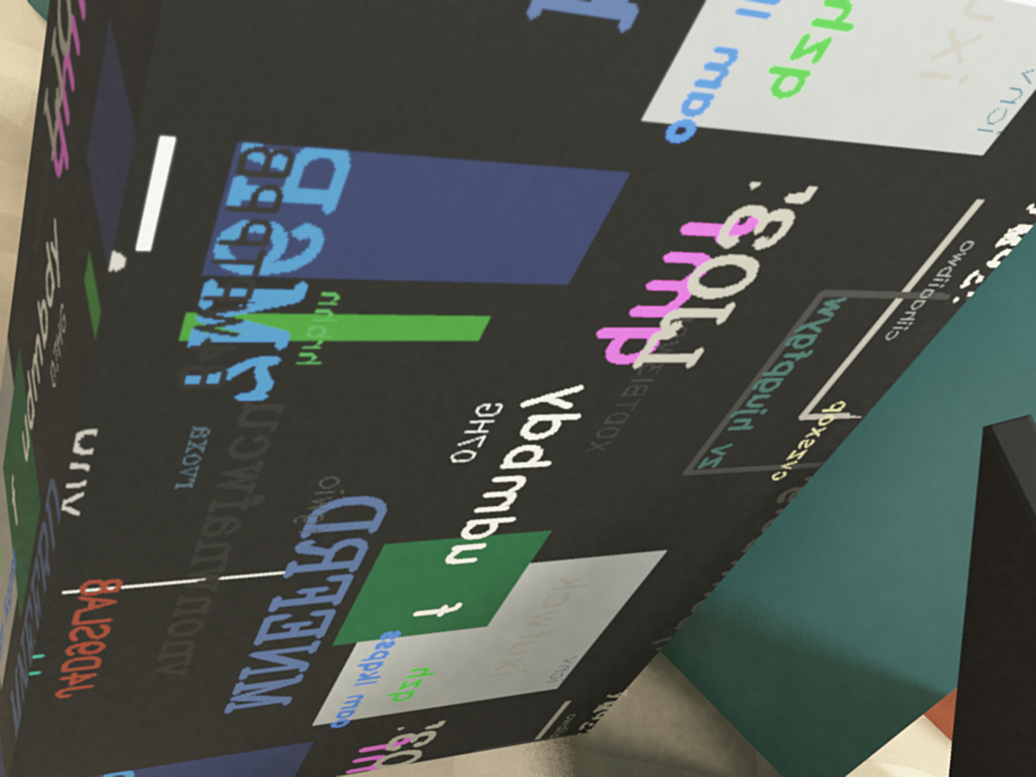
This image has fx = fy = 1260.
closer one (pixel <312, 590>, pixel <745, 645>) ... pixel <312, 590>
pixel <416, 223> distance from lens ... 16 cm
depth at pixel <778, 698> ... 35 cm
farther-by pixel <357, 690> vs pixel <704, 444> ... 4 cm
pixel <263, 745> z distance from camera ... 28 cm
